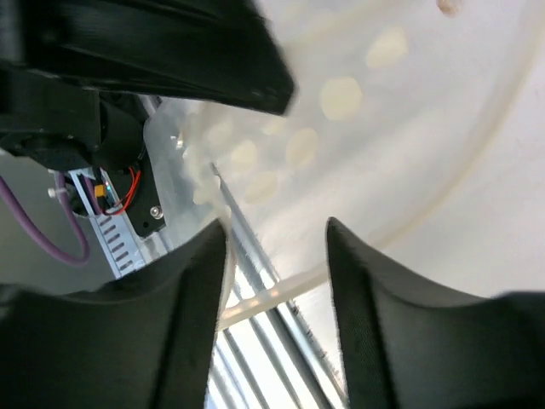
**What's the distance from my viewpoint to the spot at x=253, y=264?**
33.2 cm.

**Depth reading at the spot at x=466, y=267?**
28.0 cm.

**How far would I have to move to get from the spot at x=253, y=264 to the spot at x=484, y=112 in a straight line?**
25.3 cm.

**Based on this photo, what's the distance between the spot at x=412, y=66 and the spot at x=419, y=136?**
6.8 cm.

